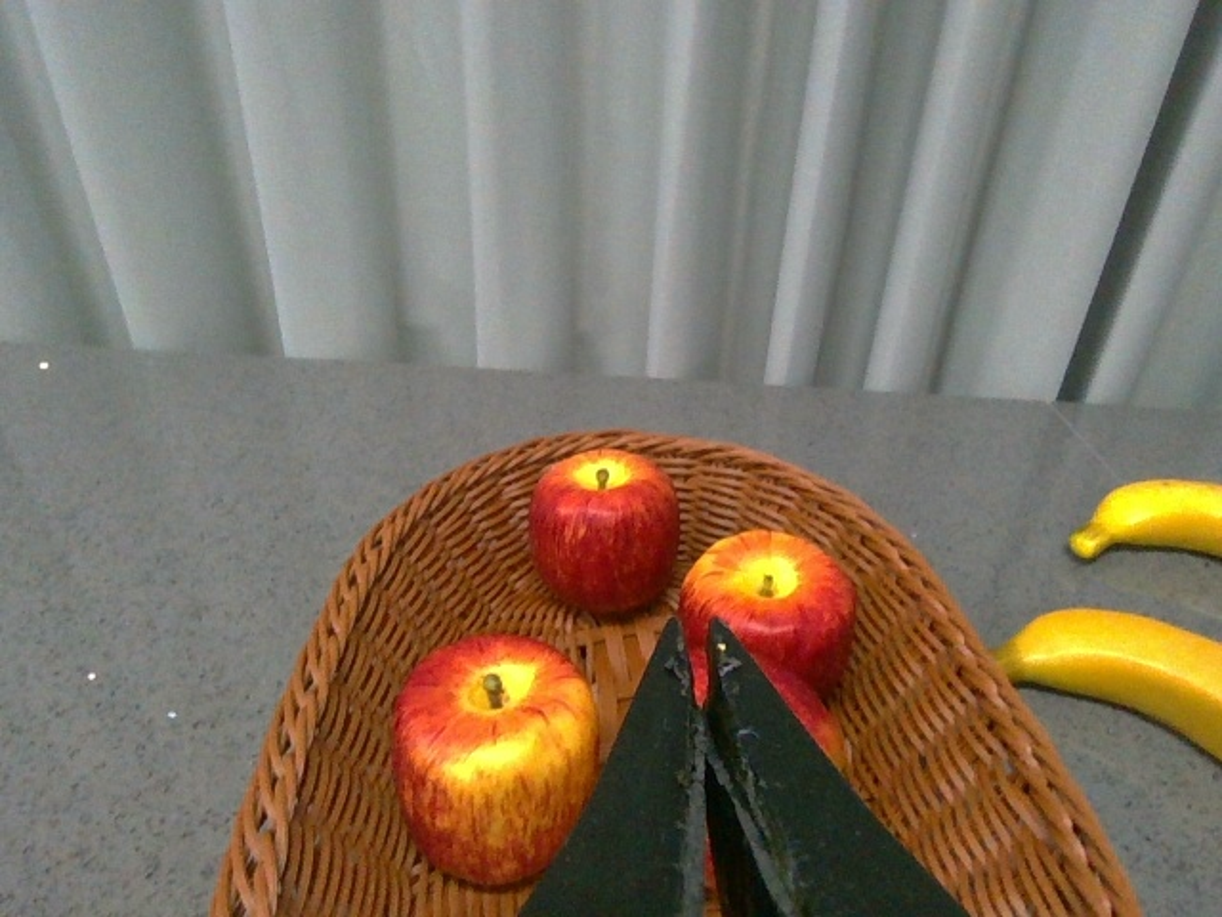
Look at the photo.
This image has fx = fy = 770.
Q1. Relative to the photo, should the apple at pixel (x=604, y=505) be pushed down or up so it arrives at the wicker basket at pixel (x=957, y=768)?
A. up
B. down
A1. B.

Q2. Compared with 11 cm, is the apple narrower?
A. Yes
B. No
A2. A.

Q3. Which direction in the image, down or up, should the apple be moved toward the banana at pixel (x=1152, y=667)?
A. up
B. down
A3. B.

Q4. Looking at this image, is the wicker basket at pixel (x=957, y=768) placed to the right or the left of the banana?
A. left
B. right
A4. A.

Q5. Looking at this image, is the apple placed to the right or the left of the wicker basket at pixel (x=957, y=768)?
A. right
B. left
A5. B.

